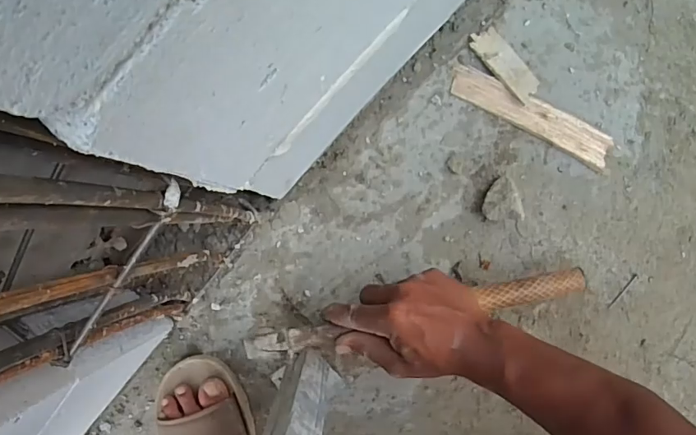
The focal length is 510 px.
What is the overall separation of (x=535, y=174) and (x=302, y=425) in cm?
35.4

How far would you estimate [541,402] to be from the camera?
0.345 meters

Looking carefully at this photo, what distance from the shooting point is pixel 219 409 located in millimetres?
493

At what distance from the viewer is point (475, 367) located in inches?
15.38

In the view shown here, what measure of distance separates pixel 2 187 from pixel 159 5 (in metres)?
0.064

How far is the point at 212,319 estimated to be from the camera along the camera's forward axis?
1.722ft

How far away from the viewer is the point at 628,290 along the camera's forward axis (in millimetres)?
511

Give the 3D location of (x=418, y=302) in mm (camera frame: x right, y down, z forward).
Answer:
(59, 68, 412)

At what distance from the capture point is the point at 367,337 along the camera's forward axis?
16.97 inches

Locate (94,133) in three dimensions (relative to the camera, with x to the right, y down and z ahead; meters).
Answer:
(-0.065, -0.025, 0.120)

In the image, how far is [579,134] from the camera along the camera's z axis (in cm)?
50.7

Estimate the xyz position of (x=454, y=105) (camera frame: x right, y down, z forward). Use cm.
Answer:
(11.6, -12.1, 52.6)

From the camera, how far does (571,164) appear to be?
51.7cm

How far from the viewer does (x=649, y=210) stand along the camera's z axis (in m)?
0.518
